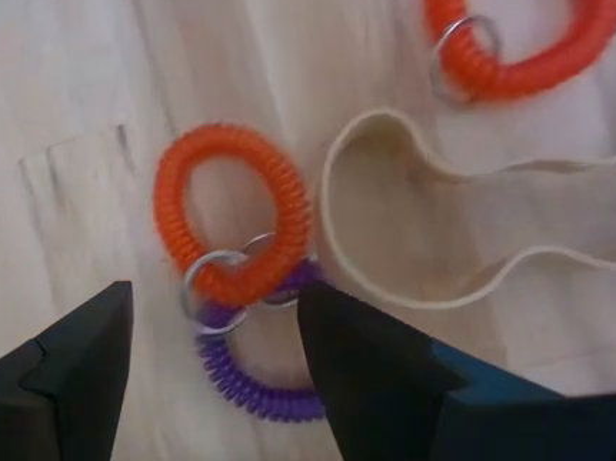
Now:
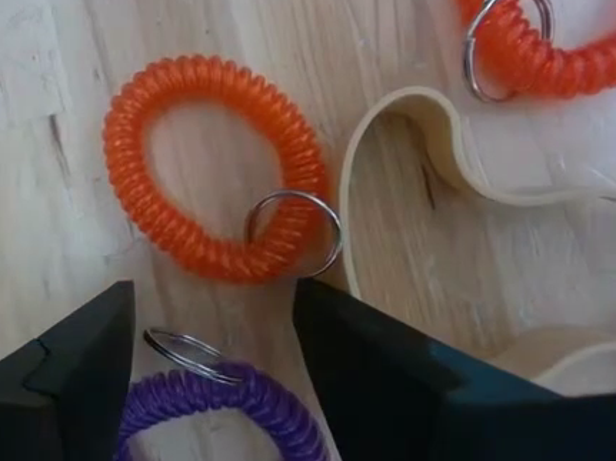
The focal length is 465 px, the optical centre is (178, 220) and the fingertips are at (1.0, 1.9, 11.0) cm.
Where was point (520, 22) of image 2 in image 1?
[472, 45]
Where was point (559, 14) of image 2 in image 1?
[510, 34]
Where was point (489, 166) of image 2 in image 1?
[458, 152]
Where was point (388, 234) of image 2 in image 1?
[380, 207]
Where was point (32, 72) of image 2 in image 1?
[104, 92]
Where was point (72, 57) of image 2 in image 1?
[135, 82]
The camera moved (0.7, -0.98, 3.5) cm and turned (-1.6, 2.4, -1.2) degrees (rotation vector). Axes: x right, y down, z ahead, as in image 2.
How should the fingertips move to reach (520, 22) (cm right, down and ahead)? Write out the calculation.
Match in image 1: (472, 45)
Lens distortion: small
Without the rotation = (472, 45) rotated by (1.6, -2.4, 1.2) degrees = (452, 41)
Shift in x = 452 - 520 = -68 px
Pixels from centre = 452 - 178 = 274 px
Depth = (focal length * move right - pixels from centre * move ahead) / shift = (465 * 0.7 - 274 * 3.5) / (-68) = (325.5 - 959) / (-68) = -633.5 / (-68) = 9.3 cm
Right of the camera: about 7.0 cm
Down from the camera: about -4.0 cm
Offset = (right, down, depth) - fingertips = (7.0, -4.0, 9.3) - (1.0, 1.9, 11.0) = (6.0, -5.9, -1.7) cm
Between the fingers? no
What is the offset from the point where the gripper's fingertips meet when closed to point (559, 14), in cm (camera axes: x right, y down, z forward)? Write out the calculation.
Match in image 1: (510, 34)
Lens distortion: small
Without the rotation = (510, 34) rotated by (1.6, -2.4, 1.2) degrees = (489, 31)
Shift in x = 489 - 559 = -70 px
Pixels from centre = 489 - 178 = 311 px
Depth = (focal length * move right - pixels from centre * move ahead) / shift = (465 * 0.7 - 311 * 3.5) / (-70) = (325.5 - 1088.5) / (-70) = -763 / (-70) = 10.9 cm
Right of the camera: about 9.1 cm
Down from the camera: about -4.9 cm
Offset = (right, down, depth) - fingertips = (9.1, -4.9, 10.9) - (1.0, 1.9, 11.0) = (8.1, -6.8, -0.1) cm
Between the fingers? no
